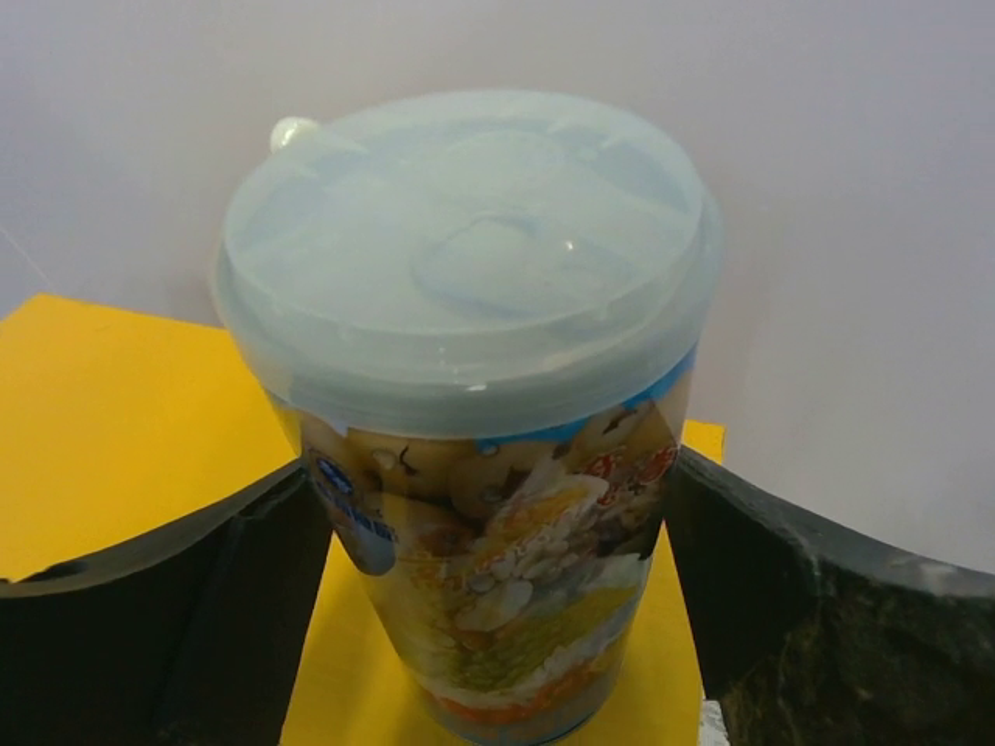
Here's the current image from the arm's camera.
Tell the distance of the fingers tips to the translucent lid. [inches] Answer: 3.2
